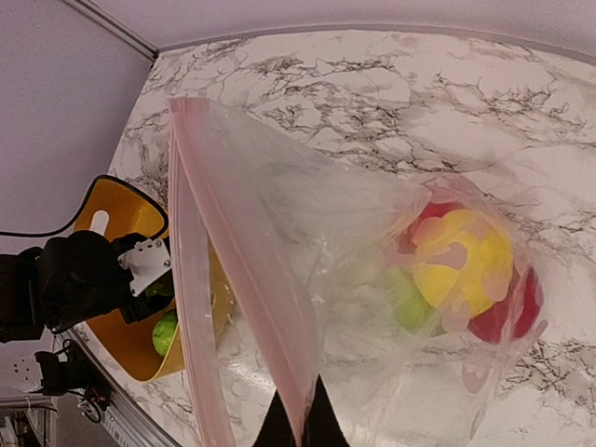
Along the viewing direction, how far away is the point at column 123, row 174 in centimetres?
Seen from the camera, the point at column 123, row 174 lies at a depth of 62.0 centimeters.

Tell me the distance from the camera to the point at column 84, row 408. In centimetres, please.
Looking through the camera, the point at column 84, row 408 is about 54.5 centimeters away.

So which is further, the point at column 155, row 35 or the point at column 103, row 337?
Comparing how far the point at column 155, row 35 and the point at column 103, row 337 are from the camera, the farther is the point at column 155, row 35.

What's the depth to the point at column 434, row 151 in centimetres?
The point at column 434, row 151 lies at roughly 33.5 centimeters from the camera.

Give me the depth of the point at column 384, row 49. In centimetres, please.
The depth of the point at column 384, row 49 is 39.1 centimeters.

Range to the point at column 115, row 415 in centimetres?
Along the camera's viewing axis, the point at column 115, row 415 is 49.9 centimeters out.

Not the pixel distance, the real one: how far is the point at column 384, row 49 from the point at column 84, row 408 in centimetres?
In the real scene, the point at column 384, row 49 and the point at column 84, row 408 are separated by 91.4 centimeters, point to point.

